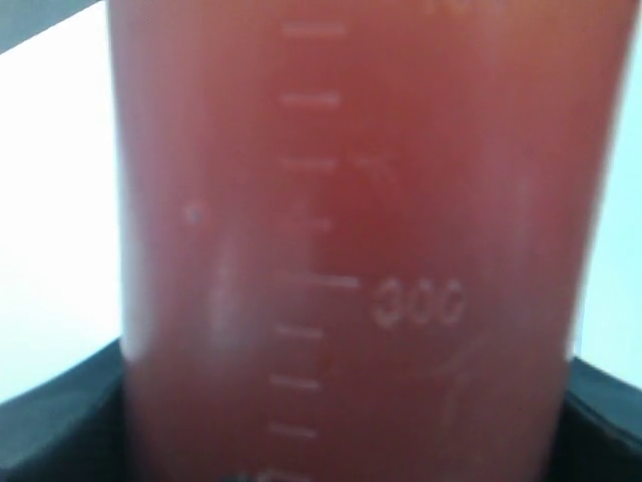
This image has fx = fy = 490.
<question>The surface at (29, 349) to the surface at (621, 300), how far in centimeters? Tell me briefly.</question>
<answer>~42.9 cm</answer>
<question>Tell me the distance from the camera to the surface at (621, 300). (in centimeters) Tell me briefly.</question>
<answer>It's 36.1 cm away.</answer>
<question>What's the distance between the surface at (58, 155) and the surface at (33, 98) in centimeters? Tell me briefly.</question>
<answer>7.4 cm or so.</answer>
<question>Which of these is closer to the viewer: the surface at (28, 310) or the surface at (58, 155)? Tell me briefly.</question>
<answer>The surface at (28, 310) is the nearer one.</answer>
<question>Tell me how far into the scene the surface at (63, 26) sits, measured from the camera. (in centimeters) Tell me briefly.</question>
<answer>Close to 50.6 cm.</answer>
